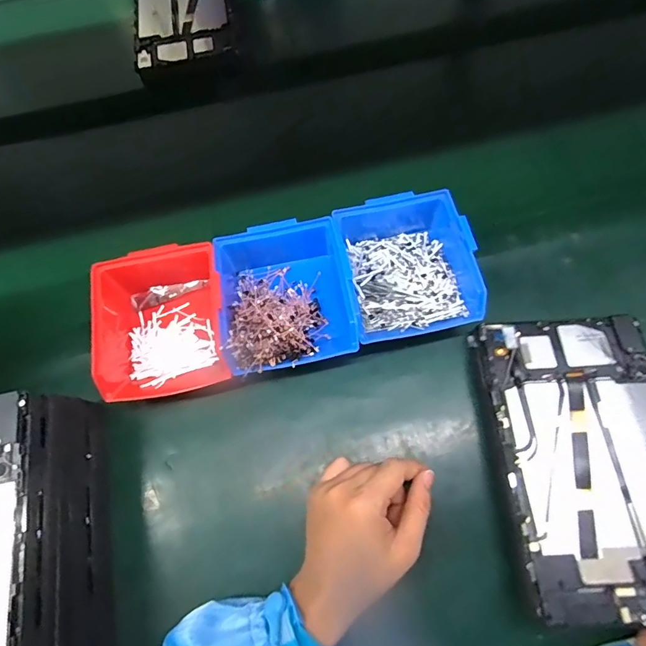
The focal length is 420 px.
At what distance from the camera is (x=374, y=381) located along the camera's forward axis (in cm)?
42.3

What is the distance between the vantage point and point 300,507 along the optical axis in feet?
1.26

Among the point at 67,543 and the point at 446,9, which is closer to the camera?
the point at 67,543

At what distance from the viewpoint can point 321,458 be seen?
1.304 feet

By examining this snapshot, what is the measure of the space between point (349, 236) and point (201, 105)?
0.33m

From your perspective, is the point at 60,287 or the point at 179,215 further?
the point at 179,215

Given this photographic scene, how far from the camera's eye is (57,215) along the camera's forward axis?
579 mm

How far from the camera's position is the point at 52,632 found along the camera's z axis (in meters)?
0.30

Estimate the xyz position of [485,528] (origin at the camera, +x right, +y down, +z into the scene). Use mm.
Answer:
(145, 182, 372)

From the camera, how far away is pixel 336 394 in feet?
1.38

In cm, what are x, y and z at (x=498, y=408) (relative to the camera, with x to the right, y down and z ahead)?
(15.6, 7.6, 36.9)

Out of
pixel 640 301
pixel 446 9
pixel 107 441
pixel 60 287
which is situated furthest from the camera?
pixel 446 9

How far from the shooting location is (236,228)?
2.198ft

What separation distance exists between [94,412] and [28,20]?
29.30 inches

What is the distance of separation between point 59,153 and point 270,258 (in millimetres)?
356

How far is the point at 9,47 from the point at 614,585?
3.512 feet

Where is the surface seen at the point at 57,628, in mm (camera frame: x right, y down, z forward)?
(-190, 219, 306)

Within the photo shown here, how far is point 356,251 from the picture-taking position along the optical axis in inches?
17.84

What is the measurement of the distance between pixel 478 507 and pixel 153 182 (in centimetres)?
59.5

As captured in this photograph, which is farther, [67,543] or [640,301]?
[640,301]

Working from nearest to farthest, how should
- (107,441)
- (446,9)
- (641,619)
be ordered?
(641,619), (107,441), (446,9)

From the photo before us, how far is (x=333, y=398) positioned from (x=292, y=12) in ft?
4.38

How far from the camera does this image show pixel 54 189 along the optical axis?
577 millimetres
